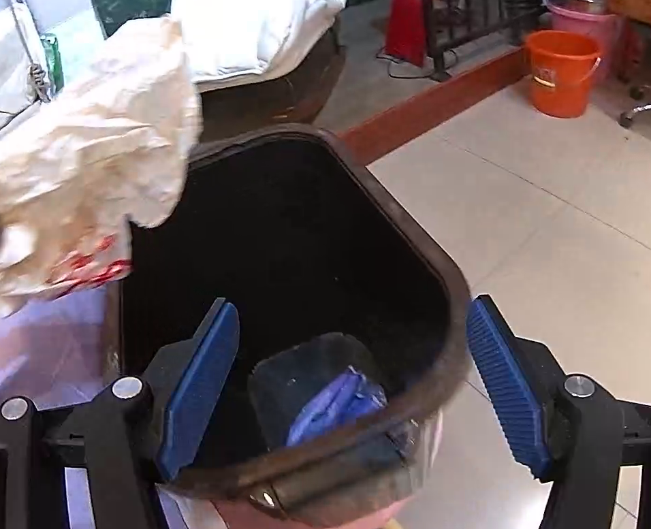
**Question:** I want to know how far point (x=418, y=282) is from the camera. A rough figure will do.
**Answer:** 10 in.

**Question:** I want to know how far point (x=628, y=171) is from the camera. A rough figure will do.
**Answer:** 40 in.

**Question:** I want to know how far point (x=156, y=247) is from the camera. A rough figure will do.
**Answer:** 15 in.

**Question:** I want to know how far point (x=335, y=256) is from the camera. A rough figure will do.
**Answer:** 18 in.

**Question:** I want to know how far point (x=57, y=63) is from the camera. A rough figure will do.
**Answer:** 74 in.

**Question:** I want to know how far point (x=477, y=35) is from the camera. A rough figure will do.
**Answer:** 51 in.

